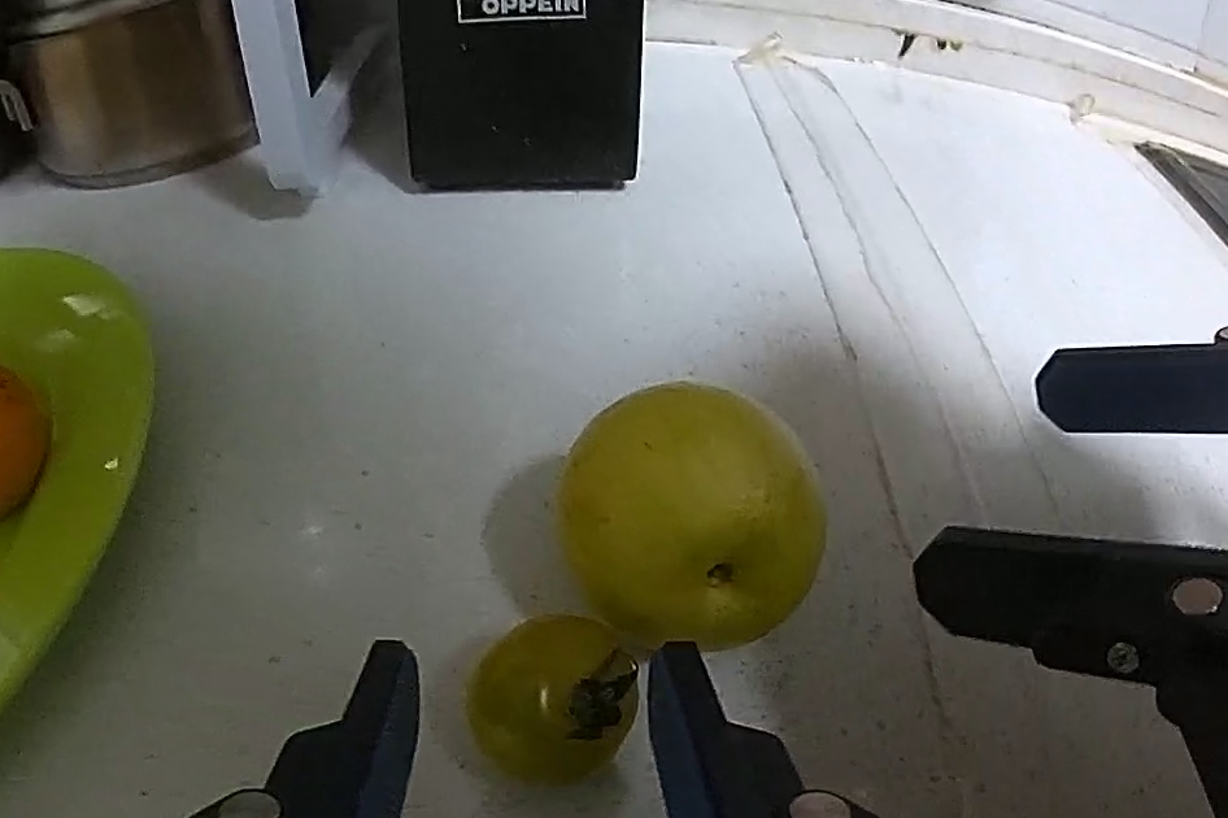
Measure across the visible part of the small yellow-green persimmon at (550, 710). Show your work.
Physical span ≈ 2.9 cm
Edge pixels: (550, 614), (550, 786)
Apparent span = 786 - 614 = 172 px
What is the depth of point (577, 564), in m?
0.14
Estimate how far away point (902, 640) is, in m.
0.15
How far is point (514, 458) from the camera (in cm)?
19.1
